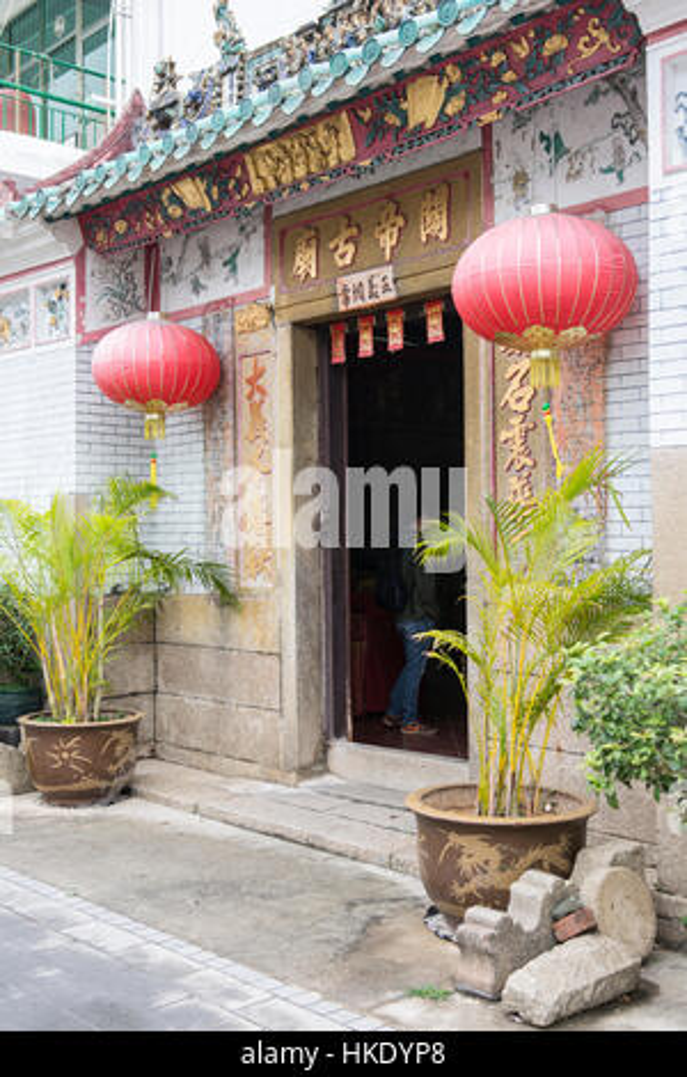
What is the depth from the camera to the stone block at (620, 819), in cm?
511.7
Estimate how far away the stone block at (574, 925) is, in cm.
407.8
